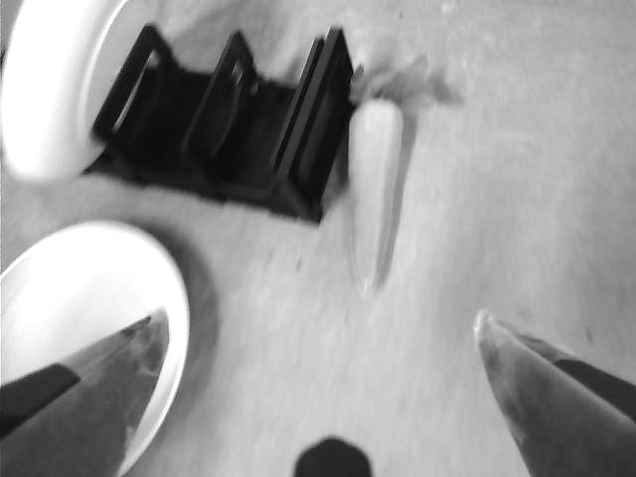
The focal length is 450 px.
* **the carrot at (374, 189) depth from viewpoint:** 316 mm.
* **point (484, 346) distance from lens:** 129 mm.
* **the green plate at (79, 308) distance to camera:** 368 mm.
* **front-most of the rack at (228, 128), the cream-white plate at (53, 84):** The cream-white plate.
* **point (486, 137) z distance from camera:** 337 mm.
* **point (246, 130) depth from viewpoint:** 383 mm.
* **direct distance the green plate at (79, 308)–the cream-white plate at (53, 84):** 181 mm.
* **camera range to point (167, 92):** 402 mm.
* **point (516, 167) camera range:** 323 mm.
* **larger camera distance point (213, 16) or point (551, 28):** Point (213, 16).
